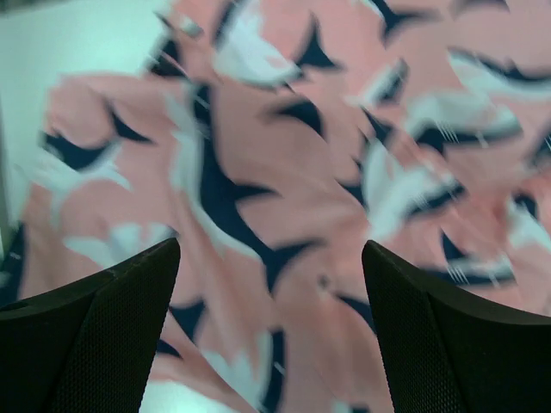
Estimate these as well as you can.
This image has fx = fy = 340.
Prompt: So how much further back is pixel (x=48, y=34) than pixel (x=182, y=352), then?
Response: About 53 mm.

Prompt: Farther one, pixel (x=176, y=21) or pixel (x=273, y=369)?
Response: Pixel (x=176, y=21), by depth.

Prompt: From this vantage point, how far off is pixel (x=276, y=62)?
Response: That's 304 mm.

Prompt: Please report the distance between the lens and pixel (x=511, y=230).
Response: It's roughly 267 mm from the lens.

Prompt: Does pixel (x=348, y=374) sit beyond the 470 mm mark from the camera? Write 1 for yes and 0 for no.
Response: 0

